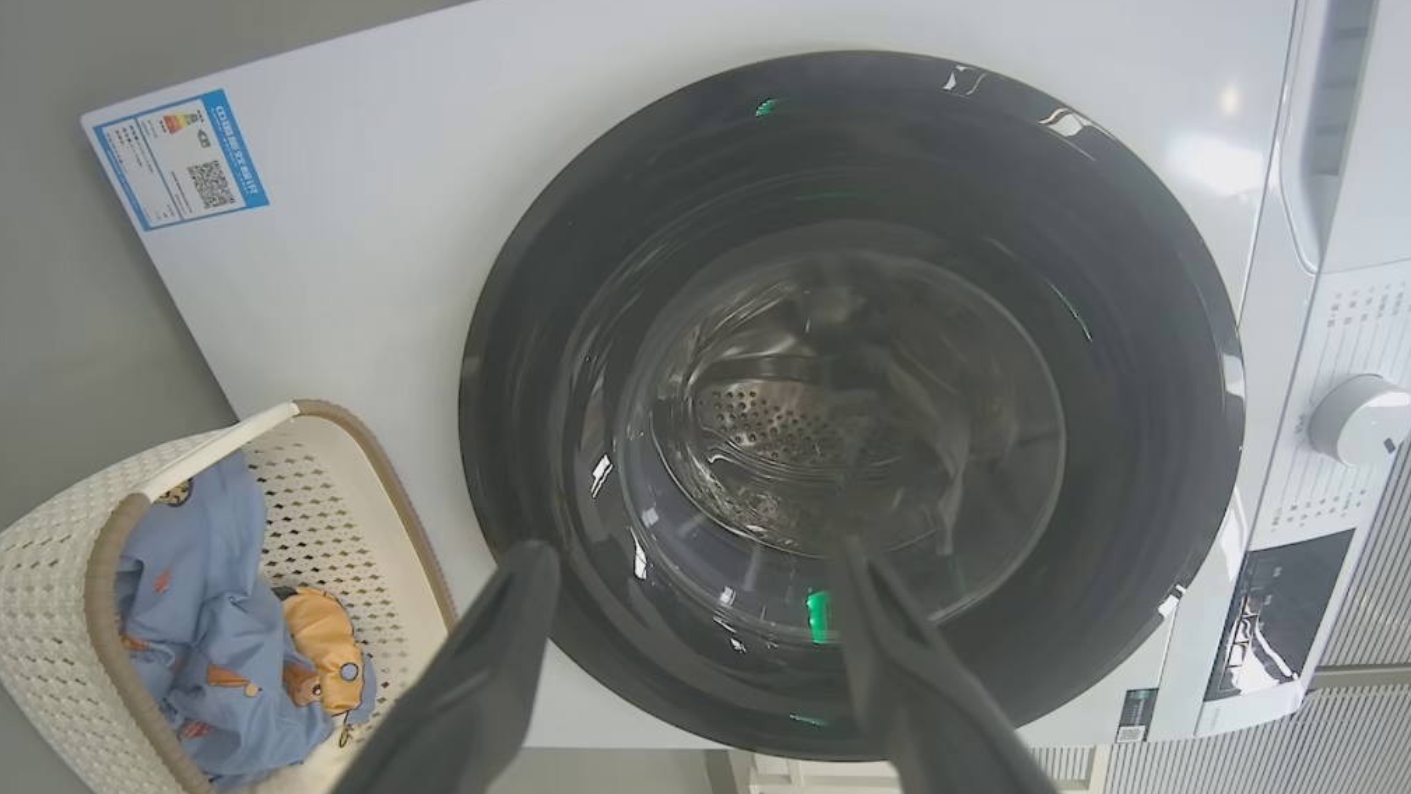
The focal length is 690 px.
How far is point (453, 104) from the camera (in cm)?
37.0
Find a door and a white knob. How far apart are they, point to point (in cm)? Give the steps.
Door: pixel (546, 366), depth: about 40.1 cm
White knob: pixel (1354, 420), depth: about 40.3 cm
Difference in the image plane: about 48.2 cm
Depth difference = 40.3 - 40.1 = 0.2 cm
Distance = sqrt(difference in the image plane^2 + depth difference^2) = sqrt(48.2^2 + 0.2^2) = 48.2 cm
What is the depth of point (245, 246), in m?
0.425
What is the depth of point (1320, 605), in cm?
49.7
